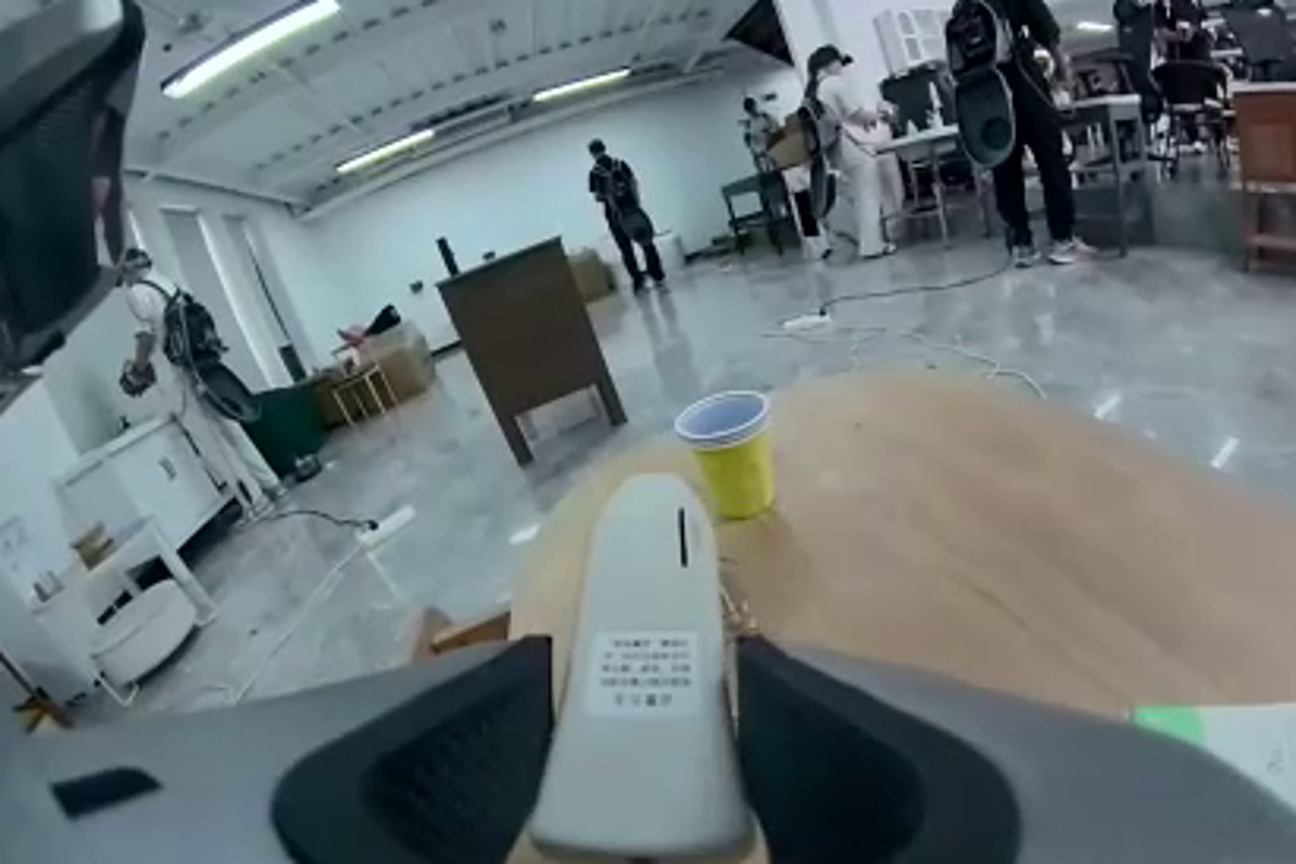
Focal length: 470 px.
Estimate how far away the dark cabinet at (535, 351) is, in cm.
173.5
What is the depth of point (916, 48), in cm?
378.2
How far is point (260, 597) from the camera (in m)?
1.428
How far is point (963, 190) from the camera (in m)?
2.950
